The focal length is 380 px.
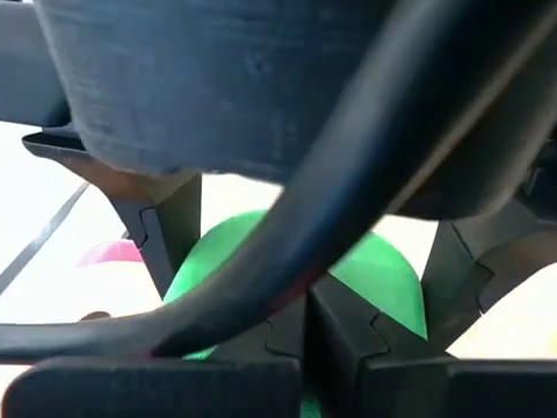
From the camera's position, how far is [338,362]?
0.071 m

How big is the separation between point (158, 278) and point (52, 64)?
0.069m

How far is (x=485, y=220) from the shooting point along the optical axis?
0.099m

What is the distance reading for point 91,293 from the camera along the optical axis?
0.168m

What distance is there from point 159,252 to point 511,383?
101 millimetres

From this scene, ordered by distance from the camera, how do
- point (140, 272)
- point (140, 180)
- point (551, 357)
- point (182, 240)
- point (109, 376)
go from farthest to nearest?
point (551, 357) → point (140, 272) → point (182, 240) → point (140, 180) → point (109, 376)

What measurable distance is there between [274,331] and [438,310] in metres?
0.069

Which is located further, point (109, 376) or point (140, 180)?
point (140, 180)

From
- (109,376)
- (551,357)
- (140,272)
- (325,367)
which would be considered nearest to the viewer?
(109,376)

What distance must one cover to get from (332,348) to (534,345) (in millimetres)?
206

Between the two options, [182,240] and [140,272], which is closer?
[182,240]

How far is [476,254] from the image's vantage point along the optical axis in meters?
0.100

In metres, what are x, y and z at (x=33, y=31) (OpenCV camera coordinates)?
(-0.055, -0.040, 0.082)

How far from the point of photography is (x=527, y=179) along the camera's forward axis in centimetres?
9.0

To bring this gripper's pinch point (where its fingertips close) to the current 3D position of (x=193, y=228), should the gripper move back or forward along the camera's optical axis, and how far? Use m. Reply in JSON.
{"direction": "forward", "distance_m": 0.026}

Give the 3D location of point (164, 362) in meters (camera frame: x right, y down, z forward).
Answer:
(-0.011, 0.015, 0.035)

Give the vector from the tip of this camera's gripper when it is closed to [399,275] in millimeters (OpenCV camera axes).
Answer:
(31, 2, 13)

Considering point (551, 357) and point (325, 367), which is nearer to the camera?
point (325, 367)

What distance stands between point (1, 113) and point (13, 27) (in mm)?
20

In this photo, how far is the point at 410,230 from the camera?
295 millimetres

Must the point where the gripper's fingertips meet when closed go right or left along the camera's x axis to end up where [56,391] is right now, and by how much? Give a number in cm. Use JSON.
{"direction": "left", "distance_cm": 2.9}

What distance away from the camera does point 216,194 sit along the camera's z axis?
34.6 centimetres

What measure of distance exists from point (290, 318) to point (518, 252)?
0.061 m

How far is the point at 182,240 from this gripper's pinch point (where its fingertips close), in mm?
45

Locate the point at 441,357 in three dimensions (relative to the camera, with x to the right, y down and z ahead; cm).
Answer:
(2.6, 2.3, 5.9)

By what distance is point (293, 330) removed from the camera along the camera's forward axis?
0.067 meters

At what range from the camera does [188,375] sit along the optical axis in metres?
0.034
